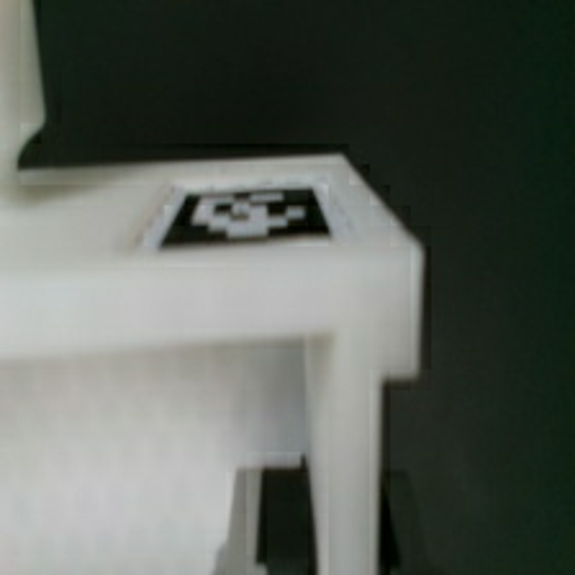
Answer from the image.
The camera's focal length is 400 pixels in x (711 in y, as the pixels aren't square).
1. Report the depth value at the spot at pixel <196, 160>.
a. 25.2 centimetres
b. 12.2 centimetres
b. 12.2 centimetres
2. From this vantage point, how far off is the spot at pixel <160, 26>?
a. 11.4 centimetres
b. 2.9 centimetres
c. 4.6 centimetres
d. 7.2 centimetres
a. 11.4 centimetres
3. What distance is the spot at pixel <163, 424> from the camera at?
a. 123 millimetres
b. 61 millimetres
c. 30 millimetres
a. 123 millimetres
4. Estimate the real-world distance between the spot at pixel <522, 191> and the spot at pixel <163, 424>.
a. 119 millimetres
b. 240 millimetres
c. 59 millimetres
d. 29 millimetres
a. 119 millimetres
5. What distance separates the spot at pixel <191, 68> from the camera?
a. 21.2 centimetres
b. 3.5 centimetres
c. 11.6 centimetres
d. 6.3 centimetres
c. 11.6 centimetres
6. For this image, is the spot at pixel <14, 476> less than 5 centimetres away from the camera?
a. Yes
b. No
b. No
